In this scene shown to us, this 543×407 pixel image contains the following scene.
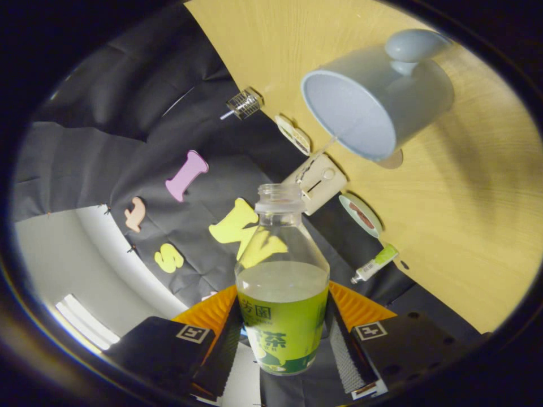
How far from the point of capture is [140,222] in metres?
1.034

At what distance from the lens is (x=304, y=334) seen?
8.5 cm

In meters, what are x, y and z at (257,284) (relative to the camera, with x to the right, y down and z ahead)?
(-0.008, 0.050, 0.090)

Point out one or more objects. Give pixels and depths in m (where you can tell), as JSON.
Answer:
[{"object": "small green tube", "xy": [375, 263], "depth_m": 0.529}, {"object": "clear bottle", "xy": [283, 282]}, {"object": "thin brown disc", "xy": [391, 159]}, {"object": "green dish", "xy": [361, 215]}, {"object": "small wire cage", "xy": [245, 104]}, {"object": "oval tag", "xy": [293, 134]}]

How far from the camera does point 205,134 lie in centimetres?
81.5

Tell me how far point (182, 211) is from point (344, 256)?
34.94 inches

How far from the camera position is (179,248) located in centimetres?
99.1

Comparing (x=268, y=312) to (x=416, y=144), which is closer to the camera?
(x=268, y=312)

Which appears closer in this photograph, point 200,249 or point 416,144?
point 416,144

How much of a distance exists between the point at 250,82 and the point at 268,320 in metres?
0.689

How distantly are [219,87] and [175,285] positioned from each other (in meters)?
1.501

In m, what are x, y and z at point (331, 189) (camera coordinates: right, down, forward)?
(0.166, -0.045, 0.484)

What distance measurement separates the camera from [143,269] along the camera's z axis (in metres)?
1.195

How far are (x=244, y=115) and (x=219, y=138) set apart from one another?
30.0cm

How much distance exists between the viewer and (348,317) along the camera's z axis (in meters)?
0.073

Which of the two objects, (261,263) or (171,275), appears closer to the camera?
(261,263)

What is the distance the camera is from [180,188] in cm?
91.0

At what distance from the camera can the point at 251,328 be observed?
9.2cm
